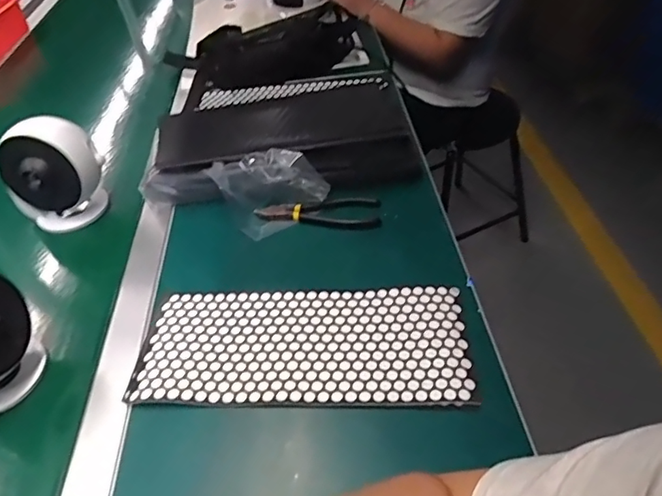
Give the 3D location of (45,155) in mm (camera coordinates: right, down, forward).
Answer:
(-339, -110, 613)

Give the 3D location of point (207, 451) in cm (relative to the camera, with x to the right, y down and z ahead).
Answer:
(-10.4, 17.2, 43.6)

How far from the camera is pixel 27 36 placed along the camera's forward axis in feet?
3.990

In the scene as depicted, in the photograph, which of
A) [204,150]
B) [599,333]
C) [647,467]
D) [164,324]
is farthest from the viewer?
[599,333]

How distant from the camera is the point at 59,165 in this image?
618 mm

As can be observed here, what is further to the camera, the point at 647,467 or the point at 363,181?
the point at 363,181

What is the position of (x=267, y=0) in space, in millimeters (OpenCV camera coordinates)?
(-143, -561, 1170)

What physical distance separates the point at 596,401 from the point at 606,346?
0.771 feet

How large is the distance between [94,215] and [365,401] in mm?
467

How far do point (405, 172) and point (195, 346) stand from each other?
339 millimetres

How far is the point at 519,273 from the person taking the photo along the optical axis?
168.3 centimetres

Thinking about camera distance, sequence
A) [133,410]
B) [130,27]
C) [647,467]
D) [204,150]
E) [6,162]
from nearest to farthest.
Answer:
[647,467]
[133,410]
[6,162]
[204,150]
[130,27]

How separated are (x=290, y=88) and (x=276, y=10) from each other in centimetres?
34.5

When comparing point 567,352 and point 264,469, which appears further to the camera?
point 567,352

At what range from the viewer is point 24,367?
1.692 feet

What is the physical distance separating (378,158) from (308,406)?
0.340 metres

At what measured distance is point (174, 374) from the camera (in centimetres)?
48.6

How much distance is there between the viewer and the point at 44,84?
128.7 centimetres

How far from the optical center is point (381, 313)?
52.7 centimetres

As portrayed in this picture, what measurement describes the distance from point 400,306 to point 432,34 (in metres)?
0.770

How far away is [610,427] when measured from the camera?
188.9cm

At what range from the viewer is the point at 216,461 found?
1.413ft
